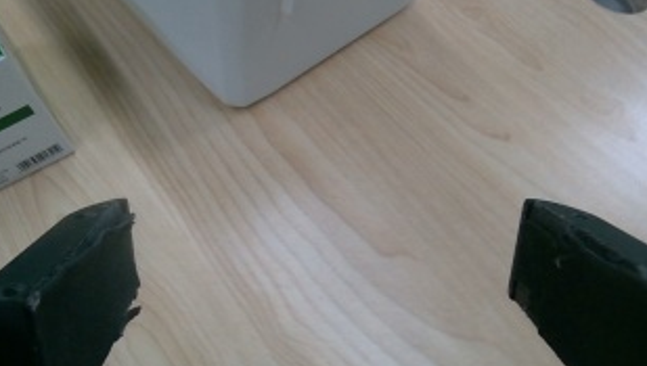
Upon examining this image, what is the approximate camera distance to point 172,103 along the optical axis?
0.831 feet

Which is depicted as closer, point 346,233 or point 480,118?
point 346,233

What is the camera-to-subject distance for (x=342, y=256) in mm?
226

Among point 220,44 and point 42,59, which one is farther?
point 42,59

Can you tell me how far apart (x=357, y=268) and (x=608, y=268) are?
0.515 feet

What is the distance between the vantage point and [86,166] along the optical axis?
229 millimetres

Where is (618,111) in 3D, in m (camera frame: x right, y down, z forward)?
(0.178, -0.043, 0.291)

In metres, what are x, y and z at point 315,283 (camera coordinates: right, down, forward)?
(-0.004, 0.049, 0.218)

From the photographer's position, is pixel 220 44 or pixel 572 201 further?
pixel 572 201

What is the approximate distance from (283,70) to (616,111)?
0.204m

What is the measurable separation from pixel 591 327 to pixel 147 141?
22.0cm

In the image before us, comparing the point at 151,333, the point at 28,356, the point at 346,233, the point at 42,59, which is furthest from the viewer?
the point at 42,59

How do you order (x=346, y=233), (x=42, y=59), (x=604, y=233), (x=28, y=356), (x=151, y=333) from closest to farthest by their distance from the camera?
(x=28, y=356), (x=604, y=233), (x=151, y=333), (x=346, y=233), (x=42, y=59)

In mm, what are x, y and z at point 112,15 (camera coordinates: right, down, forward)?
(-132, -105, 276)

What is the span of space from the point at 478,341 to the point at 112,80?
9.42 inches

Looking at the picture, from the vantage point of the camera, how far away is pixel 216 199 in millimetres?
231

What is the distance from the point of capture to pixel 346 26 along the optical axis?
0.852 ft

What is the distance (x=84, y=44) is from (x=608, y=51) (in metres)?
0.331

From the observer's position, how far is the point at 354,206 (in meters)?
0.239

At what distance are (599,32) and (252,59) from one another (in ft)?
0.795

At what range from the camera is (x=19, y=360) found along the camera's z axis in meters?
0.058

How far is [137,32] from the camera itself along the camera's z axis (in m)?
0.273

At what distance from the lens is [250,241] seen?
8.79 inches
